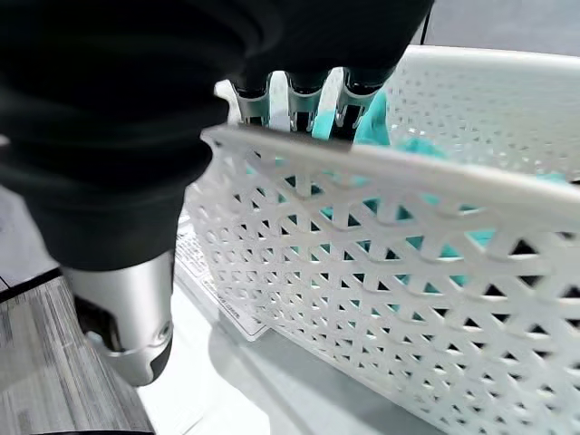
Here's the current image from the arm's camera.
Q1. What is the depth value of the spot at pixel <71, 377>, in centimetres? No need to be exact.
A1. The depth is 91 centimetres.

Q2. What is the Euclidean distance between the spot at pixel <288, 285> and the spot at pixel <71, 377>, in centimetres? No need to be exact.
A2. Around 109 centimetres, point to point.

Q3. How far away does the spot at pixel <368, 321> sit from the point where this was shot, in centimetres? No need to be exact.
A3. Its depth is about 13 centimetres.

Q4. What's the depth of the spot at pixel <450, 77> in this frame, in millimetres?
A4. 266 millimetres, roughly.

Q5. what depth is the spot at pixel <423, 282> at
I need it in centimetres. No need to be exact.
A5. I'd say 10 centimetres.

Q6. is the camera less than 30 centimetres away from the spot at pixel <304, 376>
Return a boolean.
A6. True

